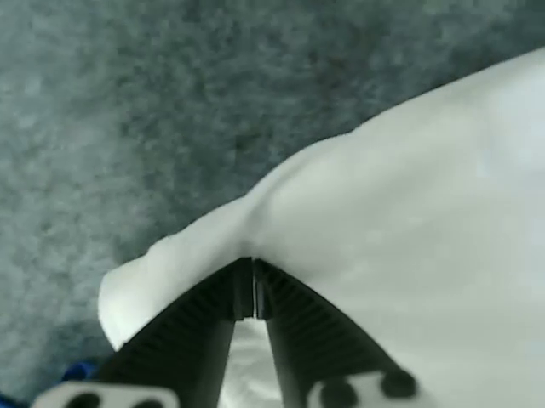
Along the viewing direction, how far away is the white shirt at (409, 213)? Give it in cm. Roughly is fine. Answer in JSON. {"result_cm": 11}
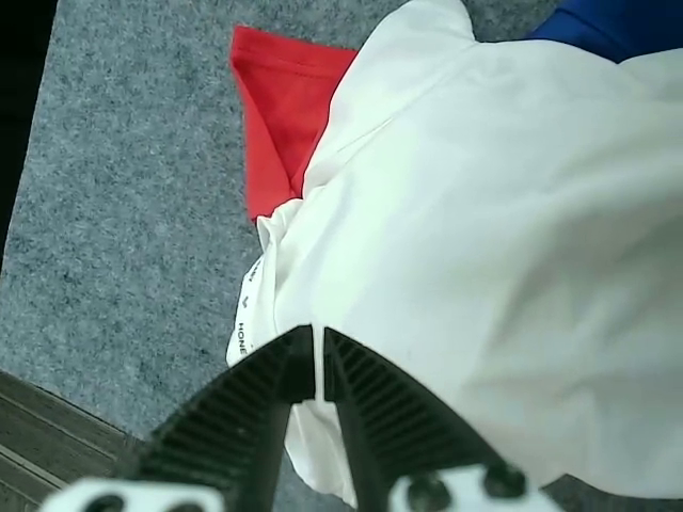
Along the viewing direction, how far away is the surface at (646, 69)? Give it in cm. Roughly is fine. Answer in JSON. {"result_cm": 17}
